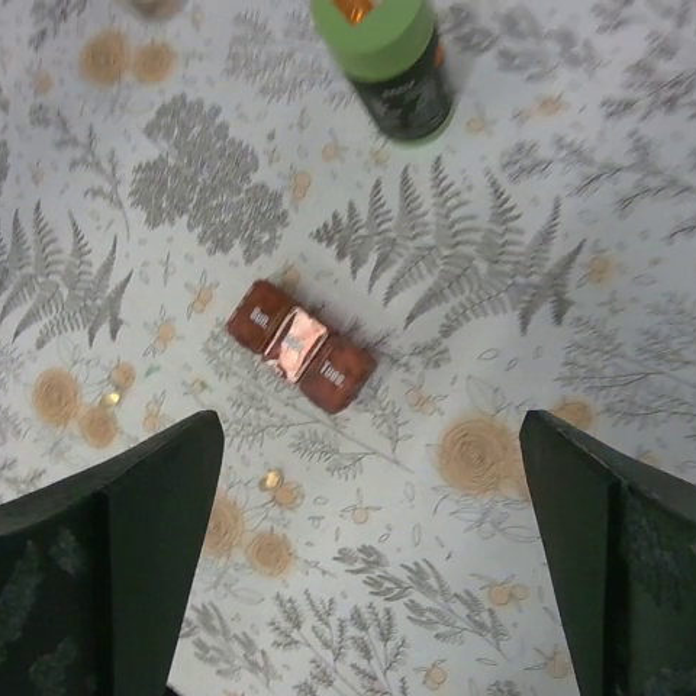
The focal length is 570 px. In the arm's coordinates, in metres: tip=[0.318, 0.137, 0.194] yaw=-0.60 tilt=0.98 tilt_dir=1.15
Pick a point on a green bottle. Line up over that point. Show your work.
Green bottle: at (383, 44)
Where the gripper would land: (450, 415)
Gap right in the image ~ -0.011 m
Gap up in the image ~ 0.154 m
Image right, in the arm's axes = (cos(yaw), sin(yaw)) = (cos(-0.60), sin(-0.60)) = (0.825, -0.565)
Image up, in the arm's axes = (-sin(yaw), cos(yaw)) = (0.565, 0.825)
Move = gap right * image right + gap up * image up = -0.011 * (0.825, -0.565) + 0.154 * (0.565, 0.825) = (0.078, 0.133) m
Goal = tip + move = (0.318, 0.137) + (0.078, 0.133) = (0.396, 0.270) m
Length of the move = sqrt(0.078**2 + 0.133**2) = 0.154 m
Lined up before moving (within 0.02 m)? 0.154 >= 0.02, so no
